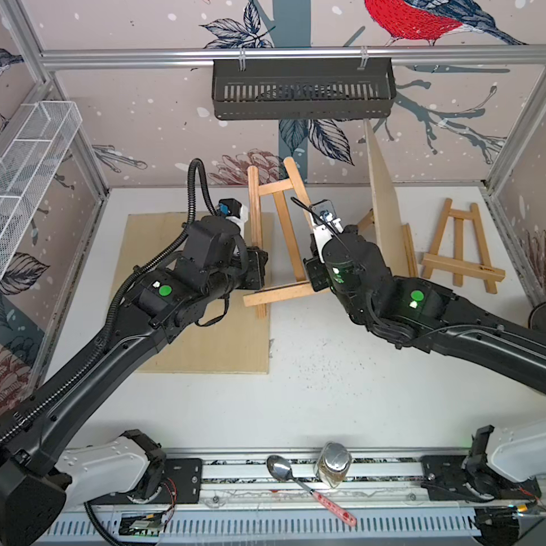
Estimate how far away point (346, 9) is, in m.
0.899
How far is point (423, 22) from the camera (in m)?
0.913
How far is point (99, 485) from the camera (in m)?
0.546
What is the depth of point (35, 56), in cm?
92.3
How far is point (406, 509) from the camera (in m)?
0.723
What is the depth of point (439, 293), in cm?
51.4
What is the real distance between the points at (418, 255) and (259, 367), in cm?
47.1
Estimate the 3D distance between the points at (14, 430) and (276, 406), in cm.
53.0
